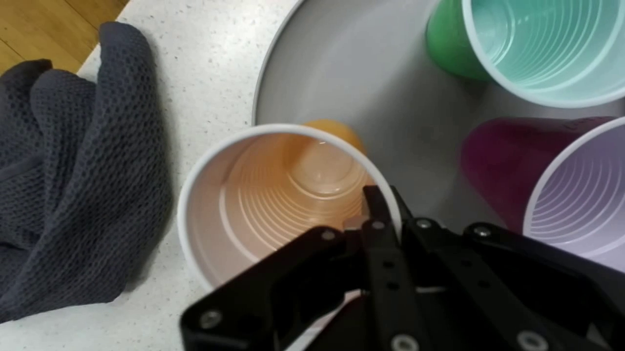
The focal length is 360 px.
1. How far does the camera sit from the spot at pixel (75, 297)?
27.3cm
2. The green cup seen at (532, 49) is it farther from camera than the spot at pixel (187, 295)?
no
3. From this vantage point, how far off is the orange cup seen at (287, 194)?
23.3cm
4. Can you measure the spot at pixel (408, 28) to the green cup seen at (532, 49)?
7.9cm
